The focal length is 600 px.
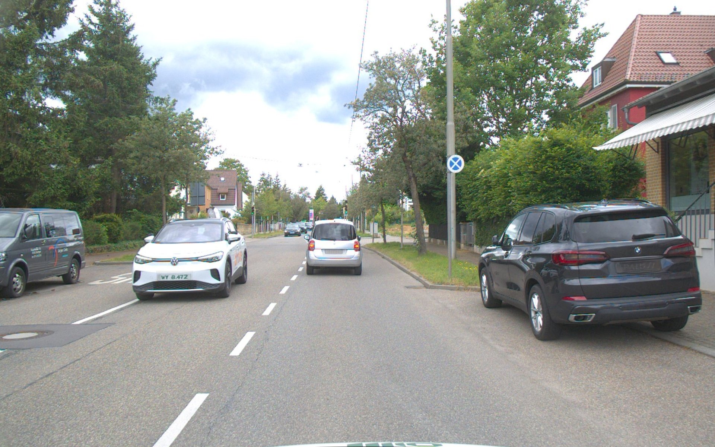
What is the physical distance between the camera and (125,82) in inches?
1432

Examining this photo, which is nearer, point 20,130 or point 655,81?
point 20,130

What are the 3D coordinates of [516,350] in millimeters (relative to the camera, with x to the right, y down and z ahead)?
(1929, 1563, 7561)

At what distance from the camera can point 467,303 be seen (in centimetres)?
1167

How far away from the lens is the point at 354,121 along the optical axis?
21.6 meters

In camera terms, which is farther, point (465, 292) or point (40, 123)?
point (40, 123)

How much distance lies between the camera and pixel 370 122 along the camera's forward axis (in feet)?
79.8

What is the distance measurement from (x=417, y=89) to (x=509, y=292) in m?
14.2

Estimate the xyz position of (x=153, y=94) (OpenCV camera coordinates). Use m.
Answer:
(-13.25, -7.58, 38.00)

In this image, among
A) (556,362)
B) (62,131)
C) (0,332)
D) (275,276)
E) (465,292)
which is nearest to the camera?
(556,362)

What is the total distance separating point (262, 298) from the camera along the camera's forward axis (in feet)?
41.1

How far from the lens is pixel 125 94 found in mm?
36537

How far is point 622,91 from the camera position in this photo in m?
30.5

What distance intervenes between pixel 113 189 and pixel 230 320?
92.0ft

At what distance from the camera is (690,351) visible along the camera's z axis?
713cm

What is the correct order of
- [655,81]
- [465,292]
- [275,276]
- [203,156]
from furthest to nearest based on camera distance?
1. [203,156]
2. [655,81]
3. [275,276]
4. [465,292]

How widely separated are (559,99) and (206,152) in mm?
19162

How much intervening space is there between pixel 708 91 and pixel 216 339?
12.2 m

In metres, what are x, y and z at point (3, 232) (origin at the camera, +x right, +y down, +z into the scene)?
(-8.91, 0.30, 14.91)

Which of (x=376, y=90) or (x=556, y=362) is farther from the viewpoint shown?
(x=376, y=90)

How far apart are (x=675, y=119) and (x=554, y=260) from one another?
8417 millimetres

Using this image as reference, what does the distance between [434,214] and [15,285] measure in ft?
86.1

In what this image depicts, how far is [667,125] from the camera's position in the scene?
13.3 metres
